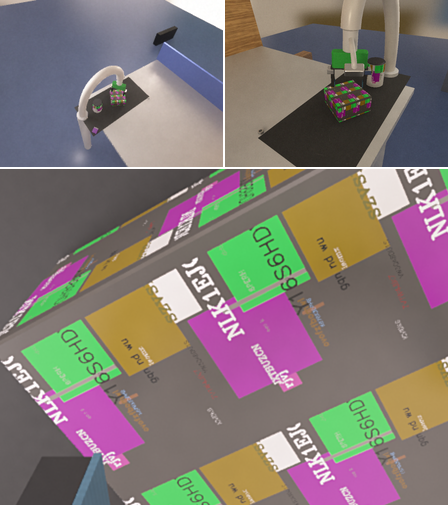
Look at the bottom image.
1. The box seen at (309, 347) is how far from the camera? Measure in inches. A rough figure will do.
Around 5 in.
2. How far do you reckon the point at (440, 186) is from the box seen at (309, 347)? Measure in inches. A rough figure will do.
Around 2 in.
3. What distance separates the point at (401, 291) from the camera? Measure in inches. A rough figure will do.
Around 5 in.
